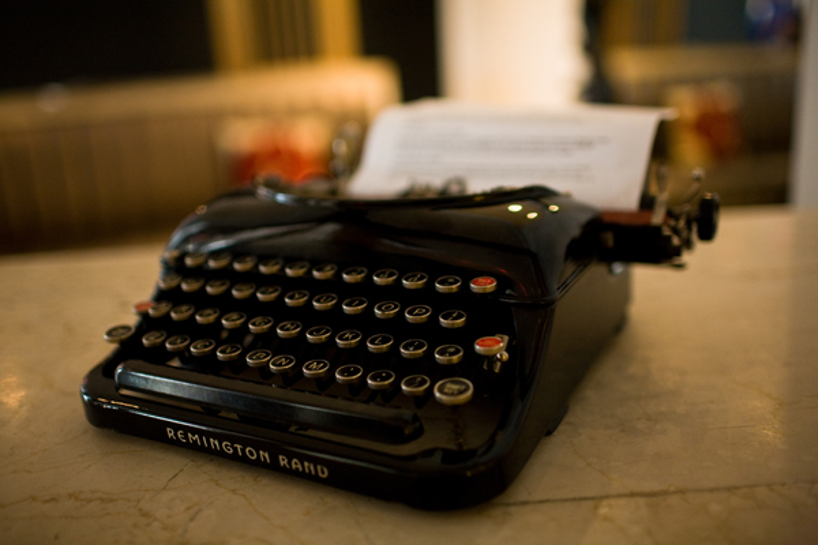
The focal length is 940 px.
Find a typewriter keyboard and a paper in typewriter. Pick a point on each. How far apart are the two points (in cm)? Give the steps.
Typewriter keyboard: at (318, 342), depth ~ 50.2 cm
Paper in typewriter: at (511, 150), depth ~ 64.6 cm
Offset across the image ~ 16.9 cm
Depth offset = 64.6 - 50.2 = 14.4 cm
Distance = sqrt(offset across the image**2 + depth offset**2) = sqrt(16.9**2 + 14.4**2) = 22.2 cm
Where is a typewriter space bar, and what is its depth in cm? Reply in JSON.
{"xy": [269, 403], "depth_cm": 46.9}
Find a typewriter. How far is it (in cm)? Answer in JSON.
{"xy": [376, 334], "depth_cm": 50.5}
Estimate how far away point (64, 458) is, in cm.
48.6
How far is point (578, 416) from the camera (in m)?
0.50
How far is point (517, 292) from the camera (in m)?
0.48
